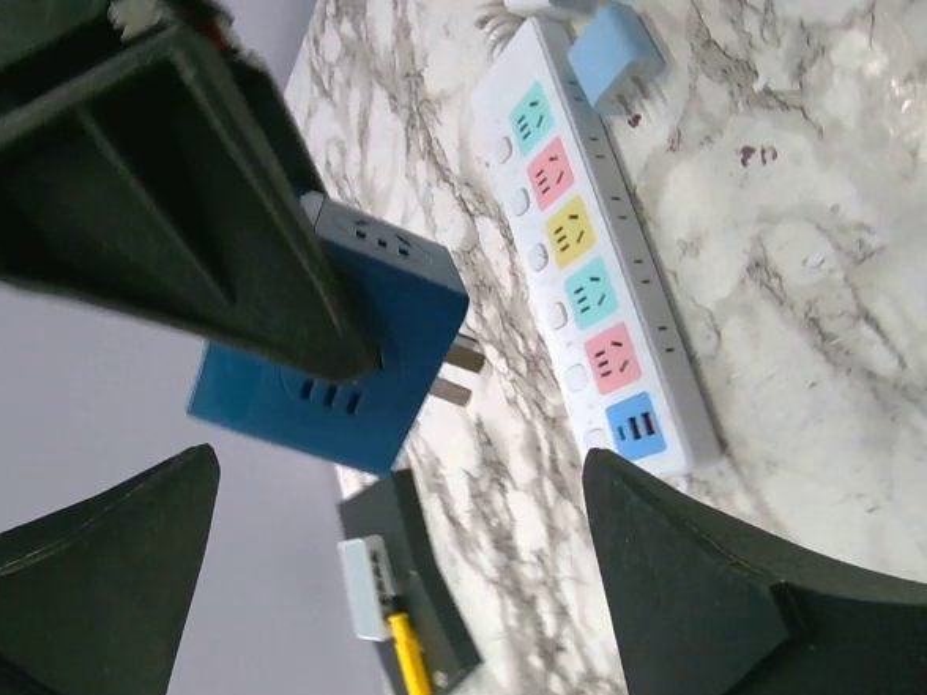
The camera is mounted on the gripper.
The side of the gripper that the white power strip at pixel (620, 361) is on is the right.
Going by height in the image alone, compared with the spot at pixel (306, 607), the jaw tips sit higher.
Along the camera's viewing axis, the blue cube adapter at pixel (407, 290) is 15 cm out.
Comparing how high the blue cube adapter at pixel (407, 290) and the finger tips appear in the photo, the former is higher.
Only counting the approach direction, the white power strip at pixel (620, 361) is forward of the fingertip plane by 16 cm.
